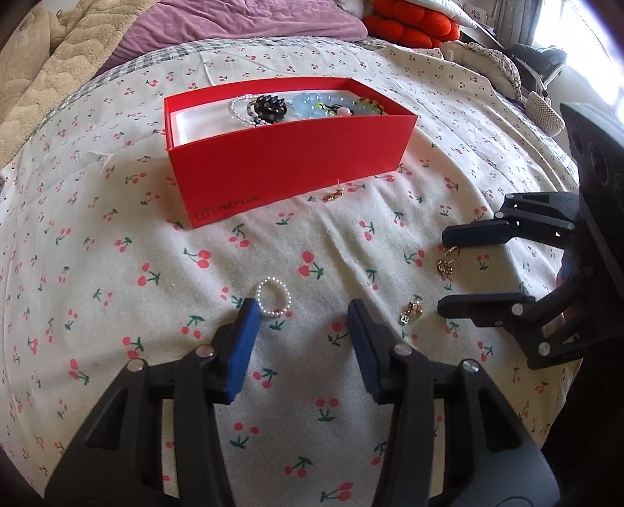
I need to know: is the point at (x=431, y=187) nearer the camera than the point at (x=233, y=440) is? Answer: No.
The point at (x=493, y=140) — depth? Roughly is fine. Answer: 28 centimeters.
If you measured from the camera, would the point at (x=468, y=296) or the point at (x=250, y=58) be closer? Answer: The point at (x=468, y=296).
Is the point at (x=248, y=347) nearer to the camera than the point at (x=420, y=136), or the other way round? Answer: The point at (x=248, y=347).
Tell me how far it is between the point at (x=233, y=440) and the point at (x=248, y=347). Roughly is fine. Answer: 5 centimeters.
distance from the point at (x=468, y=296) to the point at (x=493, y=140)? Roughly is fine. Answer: 35 centimeters.
